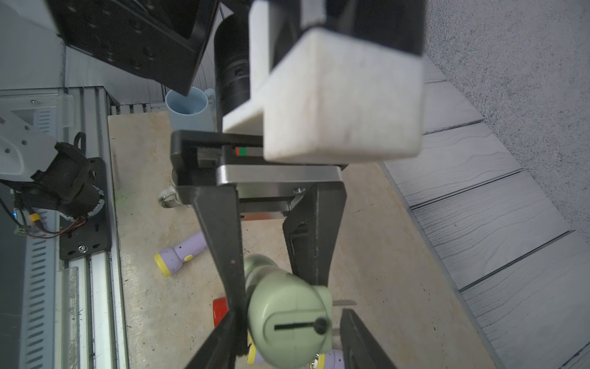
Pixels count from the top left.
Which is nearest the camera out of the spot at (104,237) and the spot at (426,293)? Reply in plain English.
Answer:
Looks like the spot at (104,237).
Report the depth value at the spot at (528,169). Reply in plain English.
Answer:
Somewhere near 409 mm.
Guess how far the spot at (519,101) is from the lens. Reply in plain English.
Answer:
Looks like 397 mm.
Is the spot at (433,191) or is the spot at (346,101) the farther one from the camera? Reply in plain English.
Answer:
The spot at (433,191) sits farther back.
